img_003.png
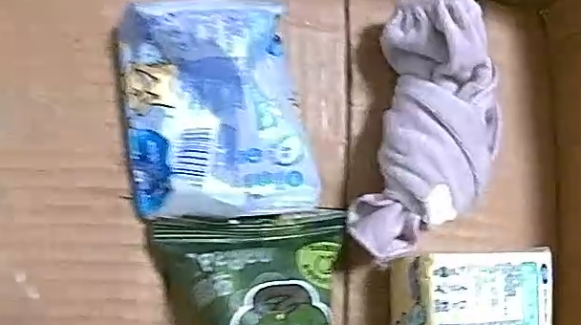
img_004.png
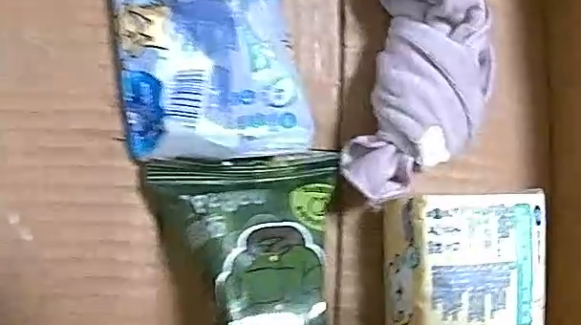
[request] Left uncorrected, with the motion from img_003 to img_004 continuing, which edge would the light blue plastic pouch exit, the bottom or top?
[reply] Top
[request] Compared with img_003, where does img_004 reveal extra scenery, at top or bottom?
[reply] Bottom
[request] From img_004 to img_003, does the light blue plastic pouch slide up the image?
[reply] No
